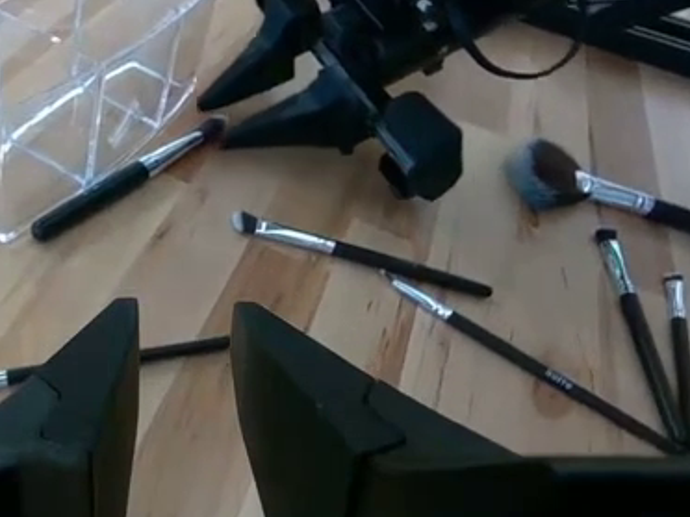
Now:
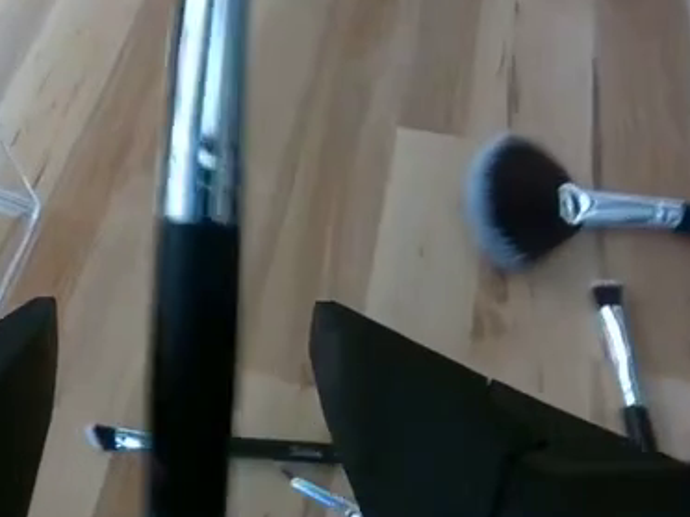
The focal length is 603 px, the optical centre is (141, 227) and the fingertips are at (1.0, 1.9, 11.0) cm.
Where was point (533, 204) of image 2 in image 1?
[560, 172]
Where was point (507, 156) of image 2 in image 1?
[542, 147]
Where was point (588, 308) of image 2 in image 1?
[594, 242]
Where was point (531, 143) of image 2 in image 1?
[557, 146]
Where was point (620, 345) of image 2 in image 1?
[619, 260]
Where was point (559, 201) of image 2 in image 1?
[576, 178]
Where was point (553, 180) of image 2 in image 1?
[572, 167]
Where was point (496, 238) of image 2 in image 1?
[535, 182]
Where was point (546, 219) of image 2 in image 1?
[567, 184]
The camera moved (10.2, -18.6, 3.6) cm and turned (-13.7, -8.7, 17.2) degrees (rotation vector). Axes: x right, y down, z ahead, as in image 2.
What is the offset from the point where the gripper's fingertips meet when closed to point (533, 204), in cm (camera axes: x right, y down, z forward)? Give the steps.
Match in image 1: (560, 172)
Lens distortion: small
Without the rotation = (560, 172) rotated by (13.7, 8.7, -17.2) degrees = (689, -165)
Disparity in y = -165 - 204 = -369 px
Pixels from centre = -165 - 227 = -392 px
Depth = (focal length * move down - pixels from centre * move ahead) / disparity = (603 * (-18.6) - (-392) * 3.6) / (-369) = (-11215.8 - (-1411.2)) / (-369) = -9804.6 / (-369) = 26.6 cm
Right of the camera: about 17.5 cm
Down from the camera: about -1.0 cm
Offset = (right, down, depth) - fingertips = (17.5, -1.0, 26.6) - (1.0, 1.9, 11.0) = (16.5, -2.9, 15.6) cm
Between the fingers? no
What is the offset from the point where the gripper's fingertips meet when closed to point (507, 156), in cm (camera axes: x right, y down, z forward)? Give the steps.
Match in image 1: (542, 147)
Lens distortion: small
Without the rotation = (542, 147) rotated by (13.7, 8.7, -17.2) degrees = (661, -189)
Disparity in y = -189 - 156 = -345 px
Pixels from centre = -189 - 227 = -416 px
Depth = (focal length * move down - pixels from centre * move ahead) / disparity = (603 * (-18.6) - (-416) * 3.6) / (-345) = (-11215.8 - (-1497.6)) / (-345) = -9718.2 / (-345) = 28.2 cm
Right of the camera = (x - centre x) * depth / focal length = (507 - 141) * 28.2 / 603 = 17.1 cm
Down from the camera = (y - centre y) * depth / focal length = (156 - 227) * 28.2 / 603 = -3.3 cm
Offset = (right, down, depth) - fingertips = (17.1, -3.3, 28.2) - (1.0, 1.9, 11.0) = (16.1, -5.2, 17.2) cm
Between the fingers? no
